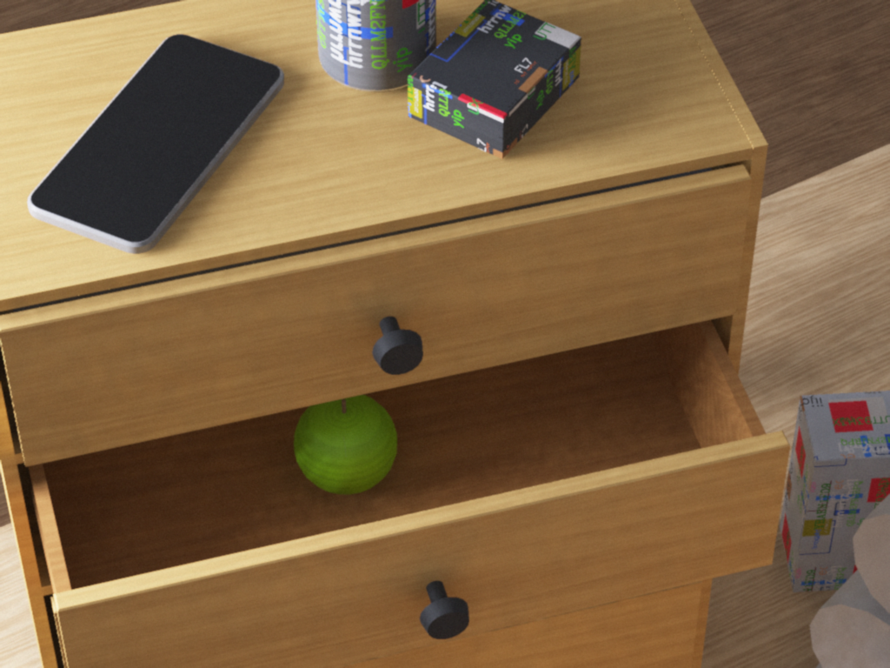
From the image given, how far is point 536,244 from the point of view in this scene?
1.349 m

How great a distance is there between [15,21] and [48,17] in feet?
0.158

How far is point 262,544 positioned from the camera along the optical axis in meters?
1.478

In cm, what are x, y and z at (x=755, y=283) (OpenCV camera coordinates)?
(26.5, -4.3, 213.7)

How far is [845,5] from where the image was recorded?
3.688 m

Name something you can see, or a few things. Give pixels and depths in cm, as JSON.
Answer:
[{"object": "box", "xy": [494, 77], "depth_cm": 135.1}]

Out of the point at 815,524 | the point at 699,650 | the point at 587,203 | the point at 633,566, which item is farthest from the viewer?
the point at 815,524

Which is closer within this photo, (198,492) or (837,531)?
(198,492)

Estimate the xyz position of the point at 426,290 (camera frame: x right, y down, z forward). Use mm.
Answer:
(-10, -24, 1350)

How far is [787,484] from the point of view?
1917mm

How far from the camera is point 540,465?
151.8 cm

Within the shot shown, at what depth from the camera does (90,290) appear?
129.7cm

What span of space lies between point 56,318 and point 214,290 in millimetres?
83

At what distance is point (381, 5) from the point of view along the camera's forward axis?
4.393 feet

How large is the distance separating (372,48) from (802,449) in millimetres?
620

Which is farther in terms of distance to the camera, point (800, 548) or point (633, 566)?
point (800, 548)

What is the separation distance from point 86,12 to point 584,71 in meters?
2.380

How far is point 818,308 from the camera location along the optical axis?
2.118 meters
